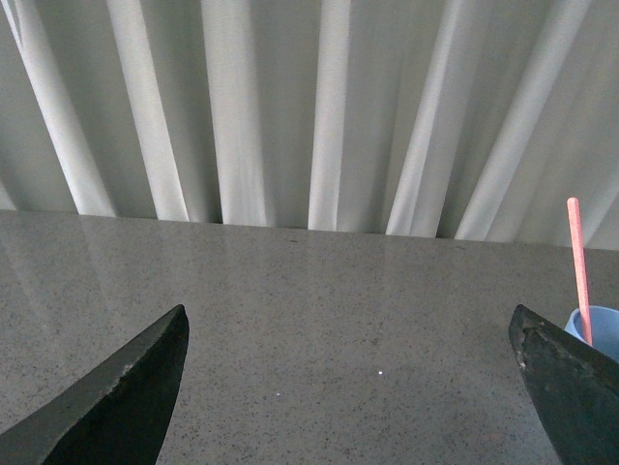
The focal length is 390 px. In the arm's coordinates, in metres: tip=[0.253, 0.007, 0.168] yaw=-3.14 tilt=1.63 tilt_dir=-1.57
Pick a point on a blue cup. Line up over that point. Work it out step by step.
Blue cup: pixel (604, 319)
Where the gripper would land: below the image
Offset right in the image ≈ 0.286 m
Offset up in the image ≈ 0.216 m
Image right, in the arm's axes = (cos(yaw), sin(yaw)) = (cos(-3.14), sin(-3.14)) = (-1.000, -0.002)
Image up, in the arm's axes = (-sin(yaw), cos(yaw)) = (0.002, -1.000)
Move = offset right × image right + offset up × image up = 0.286 × (-1.000, -0.002) + 0.216 × (0.002, -1.000) = (-0.286, -0.217) m
Goal = tip + move = (0.253, 0.007) + (-0.286, -0.217) = (-0.033, -0.210) m
Distance to move = √((-0.286)² + (-0.217)²) = 0.359 m
Already lined up (within 0.02 m)? 0.359 ≥ 0.02, so no
